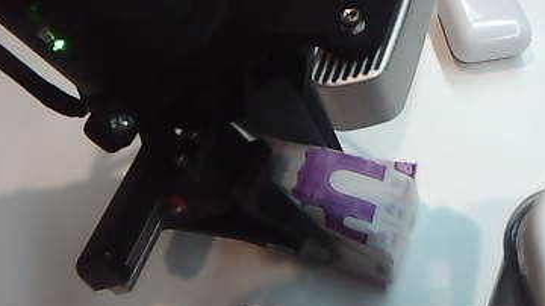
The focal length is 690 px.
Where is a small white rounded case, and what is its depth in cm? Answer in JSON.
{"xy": [485, 15], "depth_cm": 36.9}
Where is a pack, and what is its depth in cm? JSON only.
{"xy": [361, 203], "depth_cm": 26.5}
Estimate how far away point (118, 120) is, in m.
0.217
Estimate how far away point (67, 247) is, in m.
0.318
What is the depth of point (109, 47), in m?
0.198
